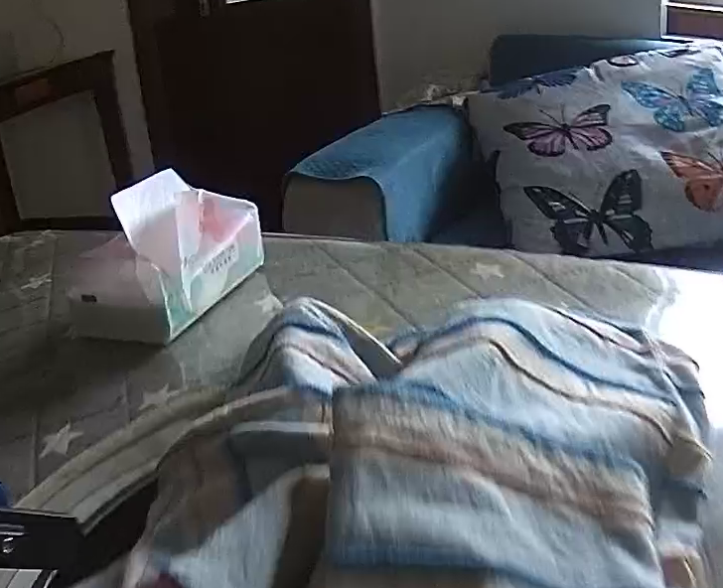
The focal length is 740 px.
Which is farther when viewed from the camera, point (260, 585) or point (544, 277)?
point (544, 277)

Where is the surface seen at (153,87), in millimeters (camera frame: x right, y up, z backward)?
(-710, 725, -2403)

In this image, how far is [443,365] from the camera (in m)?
0.262

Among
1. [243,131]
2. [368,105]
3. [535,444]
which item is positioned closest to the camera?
[535,444]

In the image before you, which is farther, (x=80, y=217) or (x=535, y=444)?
(x=80, y=217)

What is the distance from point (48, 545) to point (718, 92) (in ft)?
5.032

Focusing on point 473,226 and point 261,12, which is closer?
point 473,226

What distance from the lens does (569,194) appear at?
1352 mm

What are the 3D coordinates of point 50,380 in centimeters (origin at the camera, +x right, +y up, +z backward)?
(-19.6, -4.8, -43.3)

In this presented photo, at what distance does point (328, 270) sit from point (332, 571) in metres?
0.358

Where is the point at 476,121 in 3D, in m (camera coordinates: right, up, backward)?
(0.243, 0.381, -1.570)

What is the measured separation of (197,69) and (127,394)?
2303 millimetres

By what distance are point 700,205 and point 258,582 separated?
130.9cm

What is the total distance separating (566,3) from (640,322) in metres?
1.584

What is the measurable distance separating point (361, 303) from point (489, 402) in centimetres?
23.6

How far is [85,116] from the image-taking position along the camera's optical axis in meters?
2.501

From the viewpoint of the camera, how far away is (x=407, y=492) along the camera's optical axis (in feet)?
0.673

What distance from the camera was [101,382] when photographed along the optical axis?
1.375 feet

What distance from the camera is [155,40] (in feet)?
7.777

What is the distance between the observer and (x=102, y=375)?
1.406 feet

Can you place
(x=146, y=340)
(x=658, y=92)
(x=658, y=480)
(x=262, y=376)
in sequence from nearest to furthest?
(x=658, y=480) → (x=262, y=376) → (x=146, y=340) → (x=658, y=92)

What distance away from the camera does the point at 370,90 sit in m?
2.077

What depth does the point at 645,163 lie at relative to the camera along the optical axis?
1331 millimetres
